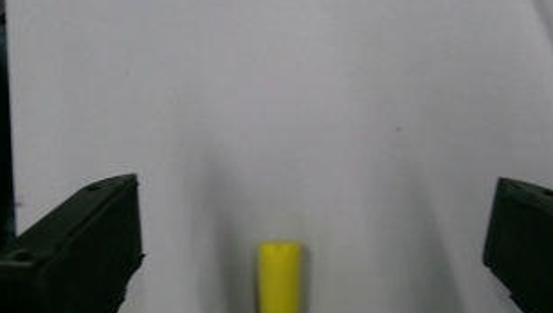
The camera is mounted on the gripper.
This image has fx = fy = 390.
Find the distance between pixel (489, 62) and the camera. (in centimeters) Answer: 13.1 cm.
How far apart, point to point, are pixel (474, 177) and pixel (380, 89), in centimeters? Answer: 4.1 cm.
What's the distance from my viewpoint to pixel (380, 89), in centimeters? Answer: 13.2 cm.
pixel (24, 209) further than 10 cm from cam
Reply YES or NO. Answer: YES.
Range to pixel (386, 49), in centimeters? Answer: 13.5 cm.
Can you estimate how far pixel (489, 62) is from pixel (294, 168), in centimeters? Answer: 7.4 cm.
For this image, determine the depth of pixel (294, 168). (in centimeters) Answer: 12.8 cm.
